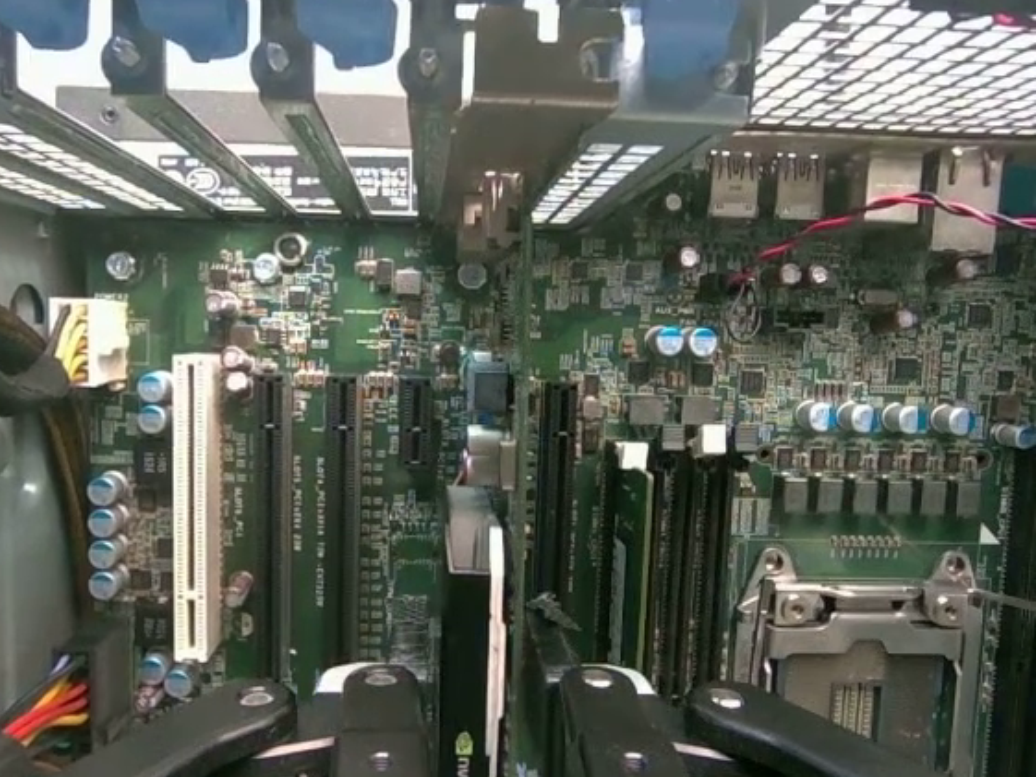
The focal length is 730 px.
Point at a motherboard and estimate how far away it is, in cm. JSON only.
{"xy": [737, 456], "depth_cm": 20.0}
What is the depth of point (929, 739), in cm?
22.0
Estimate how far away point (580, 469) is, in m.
0.21
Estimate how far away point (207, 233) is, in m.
0.21
